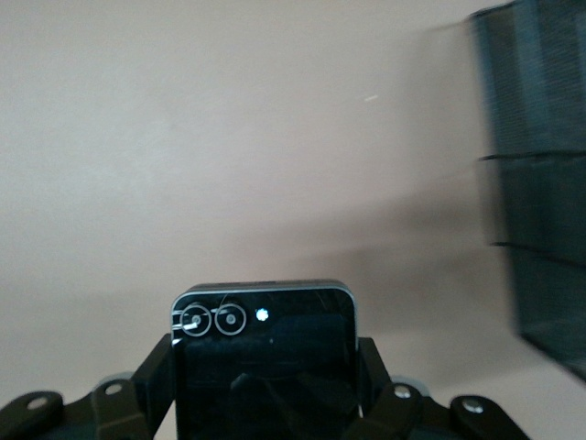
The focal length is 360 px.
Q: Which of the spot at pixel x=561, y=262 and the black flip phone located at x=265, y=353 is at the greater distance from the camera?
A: spot at pixel x=561, y=262
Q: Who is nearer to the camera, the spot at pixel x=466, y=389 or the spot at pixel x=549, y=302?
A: spot at pixel x=549, y=302
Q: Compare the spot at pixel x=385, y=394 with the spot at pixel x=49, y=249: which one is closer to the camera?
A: spot at pixel x=385, y=394
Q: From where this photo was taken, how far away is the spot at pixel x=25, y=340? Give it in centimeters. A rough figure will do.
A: 35
